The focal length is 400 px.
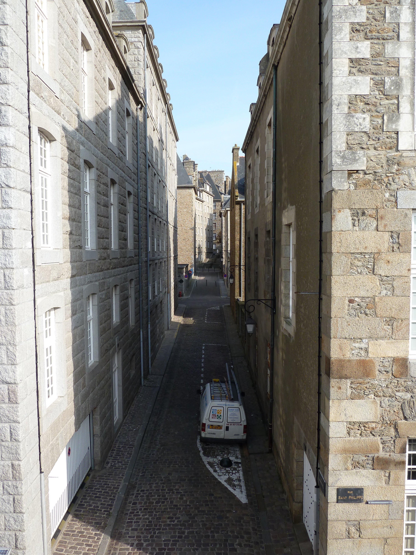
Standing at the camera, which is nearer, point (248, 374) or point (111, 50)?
point (111, 50)

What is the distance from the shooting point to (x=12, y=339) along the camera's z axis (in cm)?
587

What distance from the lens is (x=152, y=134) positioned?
21.4 metres

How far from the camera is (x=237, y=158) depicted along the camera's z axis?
29.2 metres

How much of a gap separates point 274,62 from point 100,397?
33.8 ft

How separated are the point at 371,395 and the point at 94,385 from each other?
6803mm

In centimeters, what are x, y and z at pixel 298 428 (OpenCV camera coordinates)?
(191, 317, 834)

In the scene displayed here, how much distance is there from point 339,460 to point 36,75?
800cm

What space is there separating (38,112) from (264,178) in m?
8.38

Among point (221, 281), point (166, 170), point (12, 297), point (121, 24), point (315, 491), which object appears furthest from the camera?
point (221, 281)

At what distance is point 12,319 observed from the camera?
5852 mm

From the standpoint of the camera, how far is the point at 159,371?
757 inches

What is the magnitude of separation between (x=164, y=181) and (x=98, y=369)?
64.1ft

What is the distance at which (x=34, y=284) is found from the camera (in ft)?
21.4

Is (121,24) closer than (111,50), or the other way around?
(111,50)

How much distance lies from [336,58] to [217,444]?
10.9 m

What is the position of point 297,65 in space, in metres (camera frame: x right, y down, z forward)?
(1.89, -4.47, 8.37)

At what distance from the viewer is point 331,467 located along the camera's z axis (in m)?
6.23

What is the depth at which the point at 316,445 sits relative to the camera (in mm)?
6855

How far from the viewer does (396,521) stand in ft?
20.8

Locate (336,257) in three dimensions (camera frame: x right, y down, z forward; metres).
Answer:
(1.95, -0.30, 6.02)

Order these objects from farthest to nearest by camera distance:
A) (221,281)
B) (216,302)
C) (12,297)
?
(221,281) → (216,302) → (12,297)
